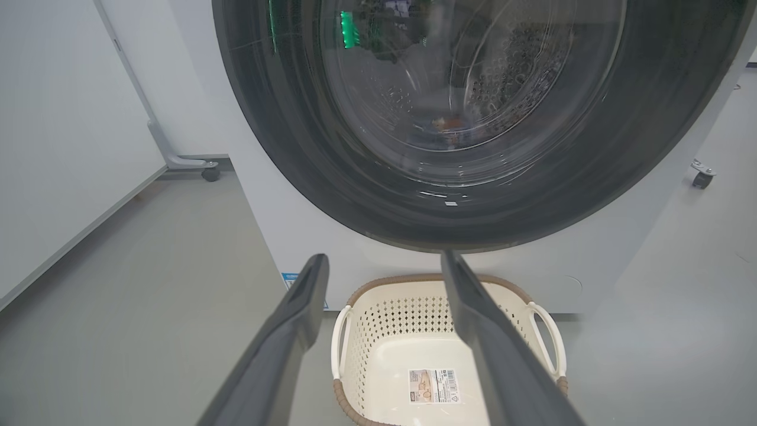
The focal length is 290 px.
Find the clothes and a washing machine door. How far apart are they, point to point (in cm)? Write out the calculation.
Clothes: pixel (446, 124), depth ≈ 35.4 cm
Washing machine door: pixel (295, 148), depth ≈ 33.1 cm
Offset in the image plane ≈ 18.0 cm
Depth offset = 35.4 − 33.1 = 2.3 cm
Distance = √(offset in the image plane² + depth offset²) = √(18.0² + 2.3²) = 18.1 cm
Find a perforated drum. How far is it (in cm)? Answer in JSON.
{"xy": [520, 71], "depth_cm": 30.9}
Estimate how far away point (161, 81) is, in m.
0.813
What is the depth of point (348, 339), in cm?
40.3
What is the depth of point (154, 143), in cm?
89.9
